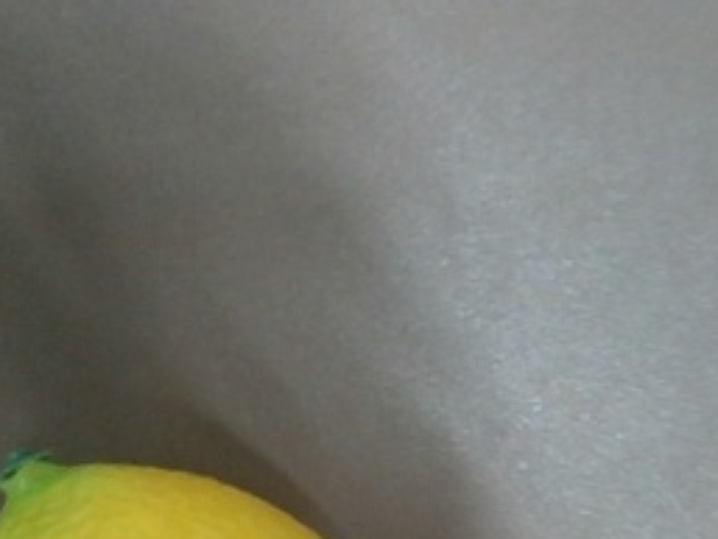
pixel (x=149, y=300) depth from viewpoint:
6.1 inches
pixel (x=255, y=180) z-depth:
6.0 inches
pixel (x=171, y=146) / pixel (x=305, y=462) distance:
1.9 inches
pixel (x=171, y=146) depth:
6.0 inches
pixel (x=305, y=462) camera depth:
6.2 inches
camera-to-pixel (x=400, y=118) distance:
6.0 inches
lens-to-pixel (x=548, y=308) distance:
6.2 inches
